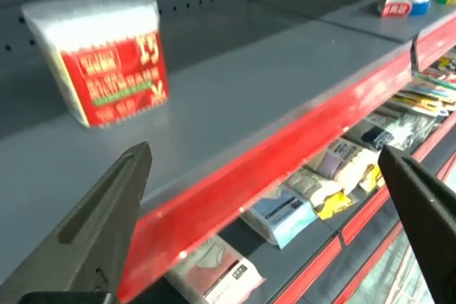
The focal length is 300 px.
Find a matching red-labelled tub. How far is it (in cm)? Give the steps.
Position in the image: (101, 59)
Endpoints: (51, 67), (163, 52)
Size in the image = √((163 - 51)² + (67 - 52)²) = 113 px
Real size ≈ 8.4 cm
Depth = focal length · real size / size in the image = 300 · 8.4 / 113 = 22.3 cm
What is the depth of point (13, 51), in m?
0.350
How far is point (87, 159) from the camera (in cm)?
22.8
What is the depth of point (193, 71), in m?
0.327
